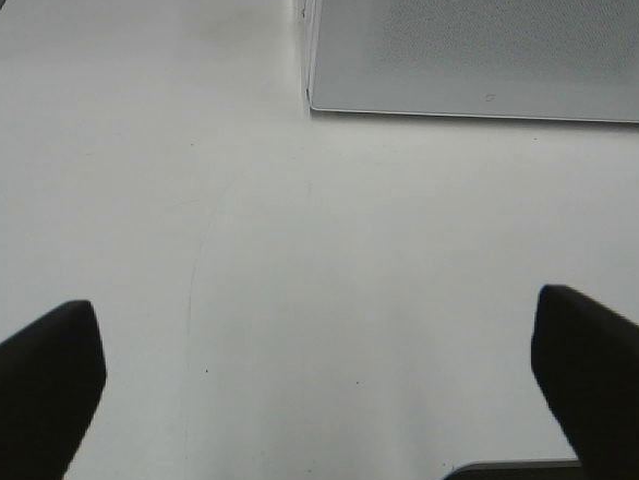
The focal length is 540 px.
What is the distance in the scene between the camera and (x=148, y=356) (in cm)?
37.8

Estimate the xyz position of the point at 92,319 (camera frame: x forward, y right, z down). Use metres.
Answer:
(0.117, -0.048, 0.017)

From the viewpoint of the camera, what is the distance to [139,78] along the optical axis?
0.556 metres

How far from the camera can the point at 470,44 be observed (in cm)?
48.1

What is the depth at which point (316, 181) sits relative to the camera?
1.601ft

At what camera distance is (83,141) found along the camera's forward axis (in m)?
0.496

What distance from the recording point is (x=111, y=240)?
0.433 meters

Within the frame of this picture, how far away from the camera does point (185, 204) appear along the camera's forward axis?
18.13 inches

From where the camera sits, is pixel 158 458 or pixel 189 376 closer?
pixel 158 458

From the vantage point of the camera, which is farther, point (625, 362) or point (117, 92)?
point (117, 92)

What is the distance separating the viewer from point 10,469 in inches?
3.55

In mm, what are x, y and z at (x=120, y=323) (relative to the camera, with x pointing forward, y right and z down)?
(391, -142, 59)

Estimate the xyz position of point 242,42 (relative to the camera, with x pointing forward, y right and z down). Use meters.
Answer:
(0.611, -0.089, -0.228)

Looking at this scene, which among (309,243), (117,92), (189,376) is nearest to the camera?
(189,376)

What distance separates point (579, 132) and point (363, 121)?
0.738 ft

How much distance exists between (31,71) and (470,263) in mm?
474

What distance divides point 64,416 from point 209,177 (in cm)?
38.8

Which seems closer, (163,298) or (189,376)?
(189,376)

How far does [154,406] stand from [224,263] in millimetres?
117

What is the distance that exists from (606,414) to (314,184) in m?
0.399

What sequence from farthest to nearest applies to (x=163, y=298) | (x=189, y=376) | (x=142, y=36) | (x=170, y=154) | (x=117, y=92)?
(x=142, y=36) → (x=117, y=92) → (x=170, y=154) → (x=163, y=298) → (x=189, y=376)

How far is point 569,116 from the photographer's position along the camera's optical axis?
1.806ft

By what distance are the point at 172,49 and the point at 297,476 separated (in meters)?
0.460
